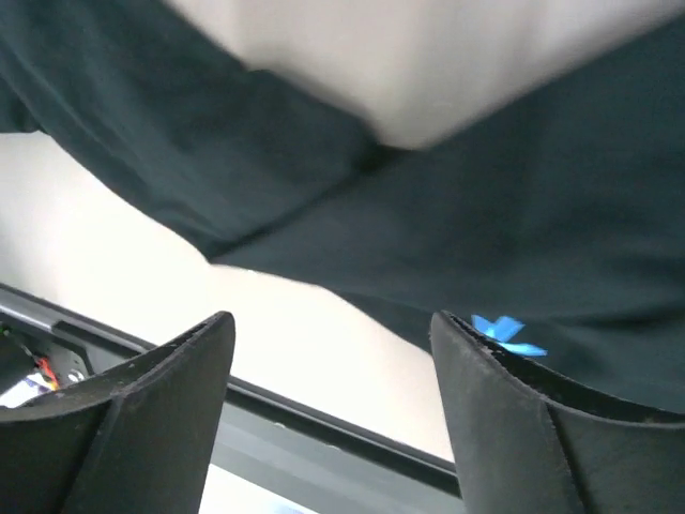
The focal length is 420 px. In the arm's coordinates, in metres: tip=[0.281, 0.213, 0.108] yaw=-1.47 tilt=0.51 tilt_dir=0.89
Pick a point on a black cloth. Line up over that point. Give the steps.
Black cloth: pixel (541, 216)
Going straight down, the gripper lands at: (386, 234)
Error right in the image ≈ 0.068 m
Error up in the image ≈ 0.015 m
Image right, in the arm's axes = (cos(yaw), sin(yaw)) = (cos(-1.47), sin(-1.47)) = (0.101, -0.995)
Image up, in the arm's axes = (-sin(yaw), cos(yaw)) = (0.995, 0.101)
Move = error right * image right + error up * image up = 0.068 * (0.101, -0.995) + 0.015 * (0.995, 0.101) = (0.022, -0.066) m
Target = tip + move = (0.281, 0.213) + (0.022, -0.066) = (0.303, 0.147) m
Length of the move = sqrt(0.022^2 + (-0.066)^2) = 0.070 m
Already lined up (within 0.02 m)? 0.070 >= 0.02, so no
